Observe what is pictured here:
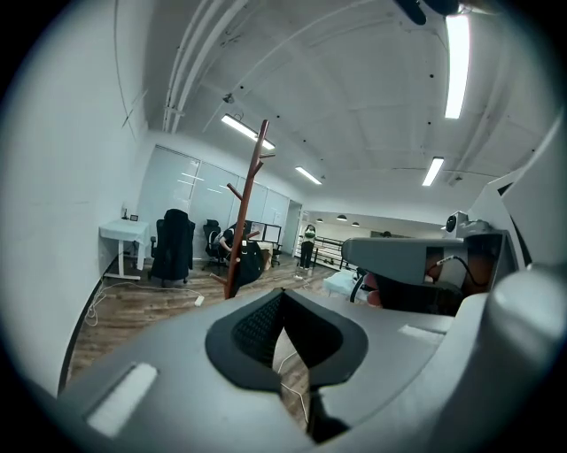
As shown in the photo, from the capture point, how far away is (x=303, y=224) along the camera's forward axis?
5928 mm

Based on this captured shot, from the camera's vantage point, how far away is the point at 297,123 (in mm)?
2808

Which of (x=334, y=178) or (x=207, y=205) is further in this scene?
(x=334, y=178)

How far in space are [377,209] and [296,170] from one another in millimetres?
3352

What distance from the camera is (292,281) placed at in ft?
10.103

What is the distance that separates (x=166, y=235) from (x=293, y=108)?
10.961 feet

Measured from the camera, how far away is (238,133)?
3.048m

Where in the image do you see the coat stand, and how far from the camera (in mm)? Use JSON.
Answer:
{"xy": [244, 211], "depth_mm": 545}

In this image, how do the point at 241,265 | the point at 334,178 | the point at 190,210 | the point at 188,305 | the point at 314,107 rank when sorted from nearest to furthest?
the point at 241,265
the point at 188,305
the point at 314,107
the point at 190,210
the point at 334,178

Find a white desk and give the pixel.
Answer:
[124, 231]

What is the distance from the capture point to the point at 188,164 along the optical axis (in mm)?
2467

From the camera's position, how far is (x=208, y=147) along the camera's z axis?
2.699 m

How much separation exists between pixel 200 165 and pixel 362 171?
16.756 ft

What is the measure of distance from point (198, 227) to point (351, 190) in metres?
5.029

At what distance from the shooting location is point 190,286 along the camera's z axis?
176.6 centimetres

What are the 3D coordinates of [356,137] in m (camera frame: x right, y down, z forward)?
(1.816, -2.190, 2.778)

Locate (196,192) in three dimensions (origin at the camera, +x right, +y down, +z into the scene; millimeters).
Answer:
(-2025, -740, 2722)

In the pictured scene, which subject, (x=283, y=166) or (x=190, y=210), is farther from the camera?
(x=283, y=166)

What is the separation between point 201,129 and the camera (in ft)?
8.027
